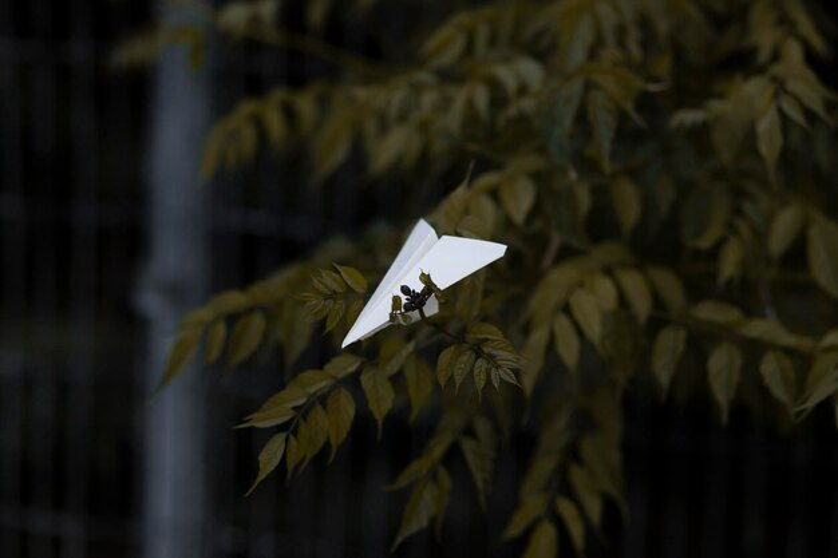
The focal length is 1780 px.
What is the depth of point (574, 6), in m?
2.050
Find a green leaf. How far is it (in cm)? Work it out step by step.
Location: (601, 125)
Edge pixels: (597, 90), (607, 173)
Apparent span = sqrt((607 - 597)**2 + (173 - 90)**2) = 84 px
True span ~ 8.9 cm
Depth = focal length * true span / apparent span = 1780 * 8.9 / 84 = 188.6 cm
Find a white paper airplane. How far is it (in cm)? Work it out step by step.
Location: (430, 262)
Edge pixels: (342, 345), (497, 242)
Apparent span = sqrt((497 - 342)**2 + (345 - 242)**2) = 186 px
True span ~ 16.5 cm
Depth = focal length * true span / apparent span = 1780 * 16.5 / 186 = 157.9 cm
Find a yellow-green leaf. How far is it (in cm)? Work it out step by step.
Location: (724, 375)
Edge pixels: (723, 420), (726, 341)
Apparent span = sqrt((726 - 723)**2 + (420 - 341)**2) = 79 px
True span ~ 8.3 cm
Depth = focal length * true span / apparent span = 1780 * 8.3 / 79 = 187.0 cm
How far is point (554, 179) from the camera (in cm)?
199.8
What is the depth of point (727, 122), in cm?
195.5
